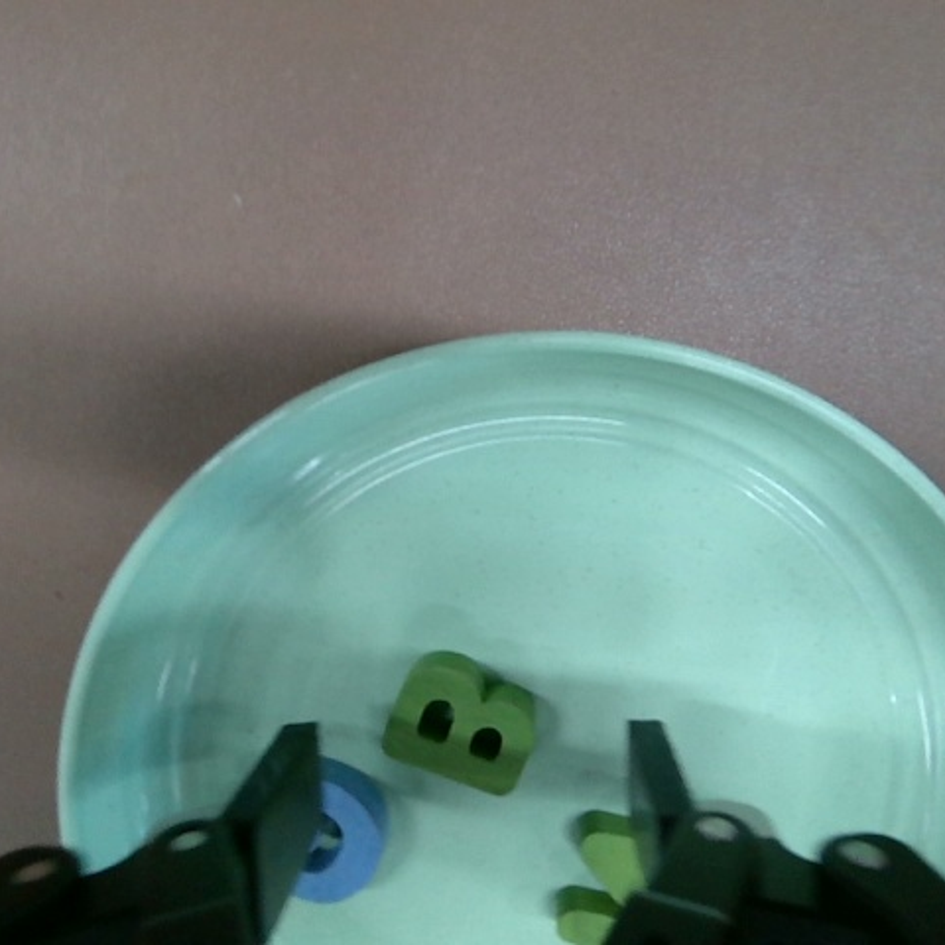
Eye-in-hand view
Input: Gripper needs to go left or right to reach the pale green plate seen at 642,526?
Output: My answer: right.
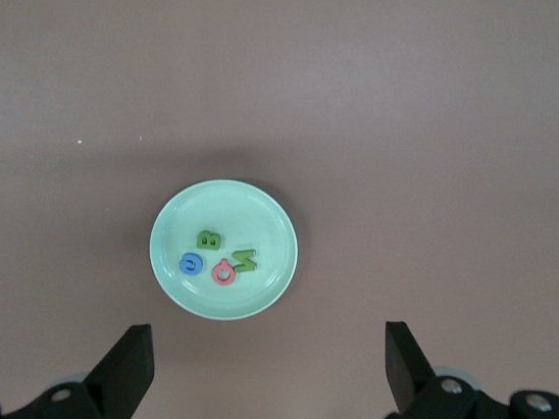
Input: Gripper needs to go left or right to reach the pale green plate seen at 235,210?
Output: My answer: left.
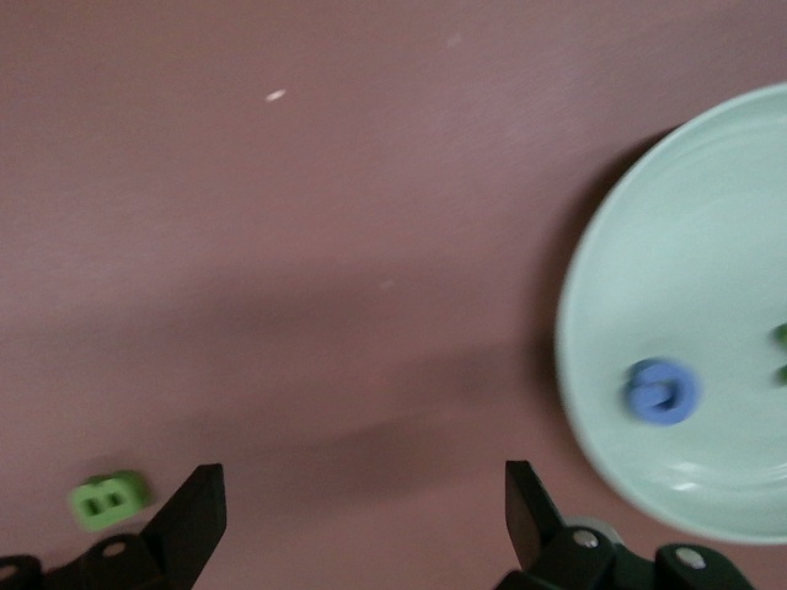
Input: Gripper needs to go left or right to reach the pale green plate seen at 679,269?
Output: My answer: right.
